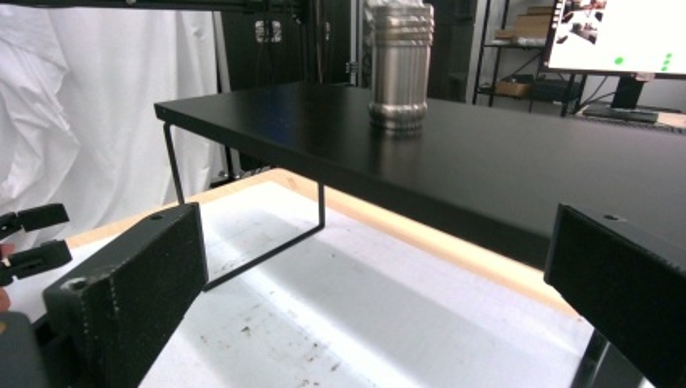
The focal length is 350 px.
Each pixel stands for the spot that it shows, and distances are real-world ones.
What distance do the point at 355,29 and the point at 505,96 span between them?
129.6cm

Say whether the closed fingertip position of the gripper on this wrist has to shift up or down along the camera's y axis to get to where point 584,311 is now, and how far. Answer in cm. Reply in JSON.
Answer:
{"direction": "down", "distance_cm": 2.1}

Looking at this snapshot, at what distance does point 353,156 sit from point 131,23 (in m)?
1.752

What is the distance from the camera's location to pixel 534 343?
13.53 inches

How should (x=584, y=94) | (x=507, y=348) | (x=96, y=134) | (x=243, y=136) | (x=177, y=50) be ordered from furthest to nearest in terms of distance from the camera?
1. (x=584, y=94)
2. (x=177, y=50)
3. (x=96, y=134)
4. (x=507, y=348)
5. (x=243, y=136)

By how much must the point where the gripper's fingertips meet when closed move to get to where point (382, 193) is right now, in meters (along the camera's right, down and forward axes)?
(0.010, -0.006, 0.056)

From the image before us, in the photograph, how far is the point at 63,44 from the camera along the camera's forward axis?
137.2 centimetres

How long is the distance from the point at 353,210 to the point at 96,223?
1525 millimetres

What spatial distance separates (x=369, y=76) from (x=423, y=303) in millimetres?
2374

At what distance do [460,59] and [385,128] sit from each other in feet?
7.588

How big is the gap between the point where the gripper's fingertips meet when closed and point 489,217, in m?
0.053

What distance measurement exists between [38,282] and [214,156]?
1544 millimetres

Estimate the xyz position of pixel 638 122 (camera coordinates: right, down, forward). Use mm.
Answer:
(992, -238, 1171)

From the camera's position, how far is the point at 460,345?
343 millimetres

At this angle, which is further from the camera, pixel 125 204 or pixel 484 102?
pixel 484 102

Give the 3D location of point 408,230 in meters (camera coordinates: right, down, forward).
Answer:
(0.101, 0.058, 0.540)

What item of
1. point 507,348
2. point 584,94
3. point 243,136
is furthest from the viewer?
point 584,94

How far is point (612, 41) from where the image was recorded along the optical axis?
1.236m

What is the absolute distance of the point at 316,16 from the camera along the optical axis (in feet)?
4.223

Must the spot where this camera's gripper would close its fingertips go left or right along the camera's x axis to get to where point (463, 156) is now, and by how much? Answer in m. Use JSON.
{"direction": "right", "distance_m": 0.059}

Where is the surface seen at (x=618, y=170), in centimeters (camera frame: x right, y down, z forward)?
(14.3, -1.2, 18.0)

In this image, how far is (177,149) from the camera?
1702 millimetres

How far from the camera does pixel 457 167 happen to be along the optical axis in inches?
7.14

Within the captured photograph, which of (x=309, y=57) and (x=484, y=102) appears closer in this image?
(x=309, y=57)

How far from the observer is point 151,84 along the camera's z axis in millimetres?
1597

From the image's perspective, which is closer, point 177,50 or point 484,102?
point 177,50

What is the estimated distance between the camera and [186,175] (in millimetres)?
1755
